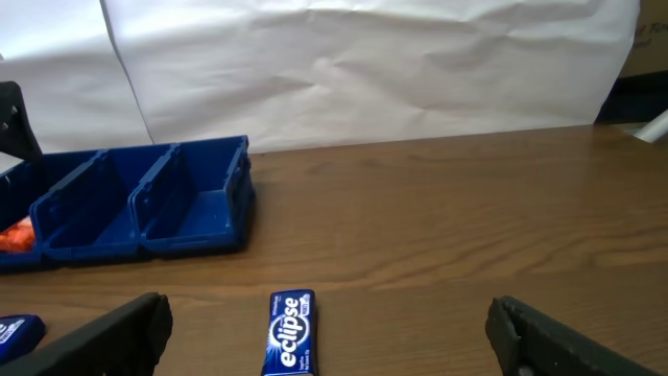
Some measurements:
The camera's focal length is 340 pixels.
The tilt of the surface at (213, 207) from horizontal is 1°.
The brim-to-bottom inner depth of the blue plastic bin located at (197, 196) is 8 centimeters.
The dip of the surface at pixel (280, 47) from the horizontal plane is 88°.
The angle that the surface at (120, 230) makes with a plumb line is 90°.
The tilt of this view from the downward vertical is 60°.
